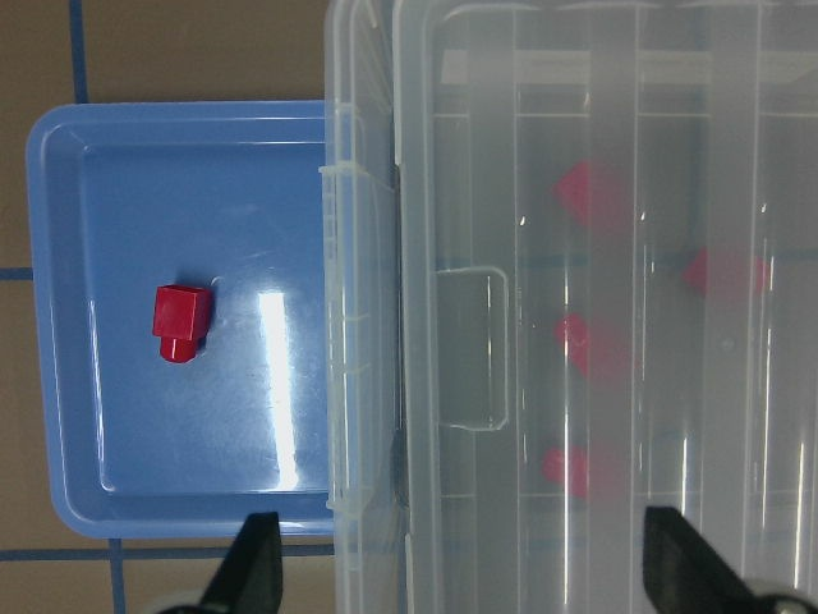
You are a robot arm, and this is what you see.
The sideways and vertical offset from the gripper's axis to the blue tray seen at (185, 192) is 19.1 cm left and 11.6 cm up.
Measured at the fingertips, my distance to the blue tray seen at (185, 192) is 39.0 cm.
